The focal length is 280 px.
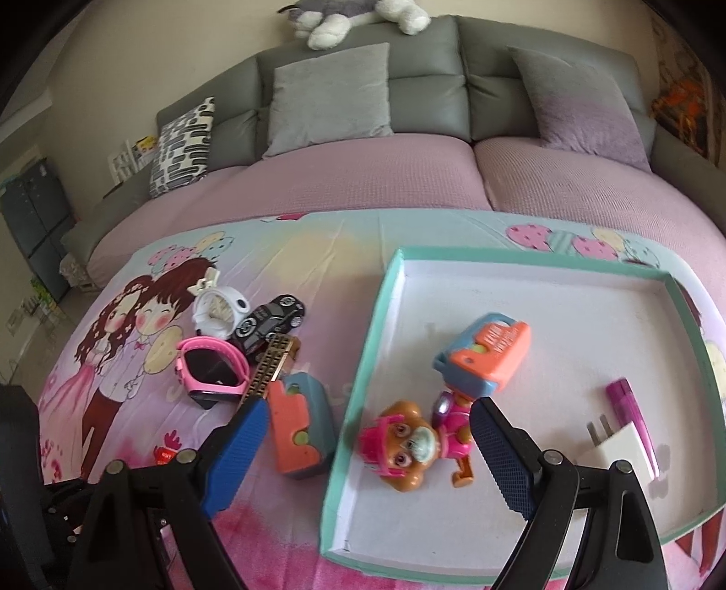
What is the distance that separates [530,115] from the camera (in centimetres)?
60.3

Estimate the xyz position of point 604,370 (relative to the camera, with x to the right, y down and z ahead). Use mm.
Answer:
(177, 50, 144)

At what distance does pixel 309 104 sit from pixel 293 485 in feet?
2.939

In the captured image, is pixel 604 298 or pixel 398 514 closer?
pixel 398 514

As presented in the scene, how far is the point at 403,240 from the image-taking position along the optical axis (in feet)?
0.989

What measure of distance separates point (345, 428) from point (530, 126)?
35.75 inches

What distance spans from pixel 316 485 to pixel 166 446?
5.57 inches

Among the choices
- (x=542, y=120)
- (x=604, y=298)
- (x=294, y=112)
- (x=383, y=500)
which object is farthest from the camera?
(x=294, y=112)

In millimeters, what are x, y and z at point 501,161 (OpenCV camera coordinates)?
(301, -302, 519)

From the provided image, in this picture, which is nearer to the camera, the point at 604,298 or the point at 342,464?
the point at 342,464

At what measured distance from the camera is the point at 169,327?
0.910 feet

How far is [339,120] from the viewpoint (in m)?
0.696

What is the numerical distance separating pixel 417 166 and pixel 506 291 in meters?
0.369

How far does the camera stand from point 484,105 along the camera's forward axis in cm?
67.5

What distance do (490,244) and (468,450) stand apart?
0.713ft

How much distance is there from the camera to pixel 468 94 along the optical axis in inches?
27.68

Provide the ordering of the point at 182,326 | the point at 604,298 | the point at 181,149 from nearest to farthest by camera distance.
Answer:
the point at 604,298
the point at 182,326
the point at 181,149

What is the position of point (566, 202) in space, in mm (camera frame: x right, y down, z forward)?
(324, -158, 351)

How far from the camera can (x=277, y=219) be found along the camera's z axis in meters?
0.418

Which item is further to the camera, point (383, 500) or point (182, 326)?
point (182, 326)

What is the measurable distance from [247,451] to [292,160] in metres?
0.727

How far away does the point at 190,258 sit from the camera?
1.255 feet

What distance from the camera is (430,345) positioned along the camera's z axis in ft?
0.648
